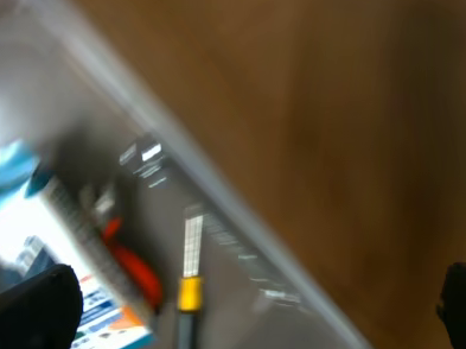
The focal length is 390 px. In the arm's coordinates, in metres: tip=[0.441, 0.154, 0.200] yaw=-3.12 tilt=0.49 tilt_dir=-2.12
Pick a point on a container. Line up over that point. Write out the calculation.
Container: at (2, 73)
Where the gripper would land: (179, 191)
Gap right in the image ≈ -0.121 m
Gap up in the image ≈ 0.087 m
Image right, in the arm's axes = (cos(yaw), sin(yaw)) = (cos(-3.12), sin(-3.12)) = (-1.000, -0.022)
Image up, in the arm's axes = (-sin(yaw), cos(yaw)) = (0.022, -1.000)
Move = gap right * image right + gap up * image up = -0.121 * (-1.000, -0.022) + 0.087 * (0.022, -1.000) = (0.123, -0.084) m
Target = tip + move = (0.441, 0.154) + (0.123, -0.084) = (0.564, 0.070) m
Length of the move = sqrt(0.123^2 + (-0.084)^2) = 0.149 m
Lined up before moving (within 0.02 m)? 0.149 >= 0.02, so no
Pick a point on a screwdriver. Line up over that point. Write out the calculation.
Screwdriver: at (190, 292)
Where the gripper would land: (179, 191)
Gap right in the image ≈ 0.008 m
Gap up in the image ≈ -0.081 m
Image right, in the arm's axes = (cos(yaw), sin(yaw)) = (cos(-3.12), sin(-3.12)) = (-1.000, -0.022)
Image up, in the arm's axes = (-sin(yaw), cos(yaw)) = (0.022, -1.000)
Move = gap right * image right + gap up * image up = 0.008 * (-1.000, -0.022) + (-0.081) * (0.022, -1.000) = (-0.010, 0.081) m
Target = tip + move = (0.441, 0.154) + (-0.010, 0.081) = (0.431, 0.235) m
Length of the move = sqrt((-0.010)^2 + 0.081^2) = 0.082 m
Lined up before moving (within 0.02 m)? 0.082 >= 0.02, so no
